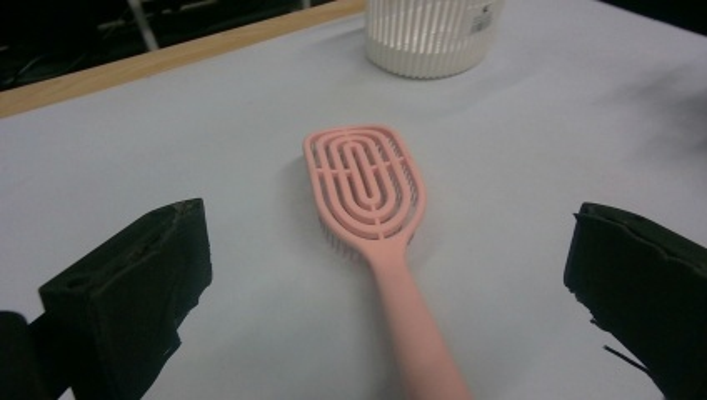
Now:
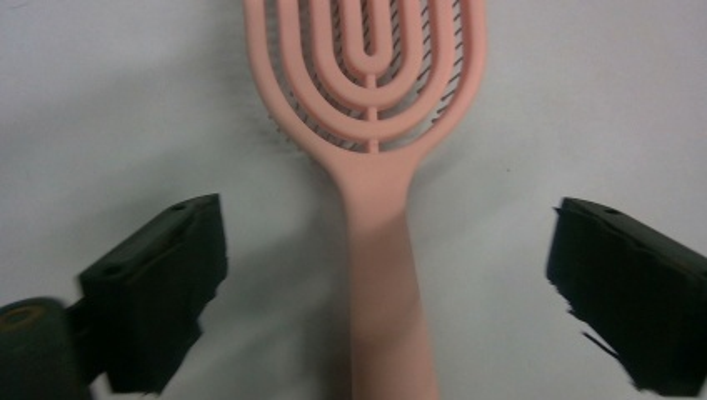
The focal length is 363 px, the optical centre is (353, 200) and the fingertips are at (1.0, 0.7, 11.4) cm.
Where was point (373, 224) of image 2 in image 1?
[390, 272]
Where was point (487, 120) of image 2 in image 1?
[448, 228]
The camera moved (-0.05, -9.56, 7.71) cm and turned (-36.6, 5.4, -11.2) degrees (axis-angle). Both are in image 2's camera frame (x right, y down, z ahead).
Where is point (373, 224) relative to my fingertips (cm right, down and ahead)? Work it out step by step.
Same point in image 1: (390, 272)
Lens distortion: small
With the camera's turn undone = (390, 272) rotated by (36.6, -5.4, 11.2) degrees = (365, 33)
Shift in y = 33 - 224 = -191 px
Pixels from centre = 33 - 200 = -167 px
Depth = (focal length * move down - pixels from centre * move ahead) / shift = (363 * (-9.56) - (-167) * 7.71) / (-191) = (-3470.28 - (-1287.57)) / (-191) = -2182.71 / (-191) = 11.4 cm
Right of the camera = (x - centre x) * depth / focal length = (373 - 353) * 11.4 / 363 = 0.6 cm
Down from the camera = (y - centre y) * depth / focal length = (224 - 200) * 11.4 / 363 = 0.8 cm
Offset = (right, down, depth) - fingertips = (0.6, 0.8, 11.4) - (1.0, 0.7, 11.4) = (-0.4, 0.1, 0.0) cm
Between the fingers? yes
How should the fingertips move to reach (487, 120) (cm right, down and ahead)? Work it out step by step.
Same point in image 1: (448, 228)
Lens distortion: small
With the camera's turn undone = (448, 228) rotated by (36.6, -5.4, 11.2) degrees = (440, -6)
Shift in y = -6 - 120 = -126 px
Pixels from centre = -6 - 200 = -206 px
Depth = (focal length * move down - pixels from centre * move ahead) / shift = (363 * (-9.56) - (-206) * 7.71) / (-126) = (-3470.28 - (-1588.26)) / (-126) = -1882.02 / (-126) = 14.9 cm
Right of the camera = (x - centre x) * depth / focal length = (487 - 353) * 14.9 / 363 = 5.5 cm
Down from the camera = (y - centre y) * depth / focal length = (120 - 200) * 14.9 / 363 = -3.3 cm
Offset = (right, down, depth) - fingertips = (5.5, -3.3, 14.9) - (1.0, 0.7, 11.4) = (4.5, -4.0, 3.5) cm
Between the fingers? no
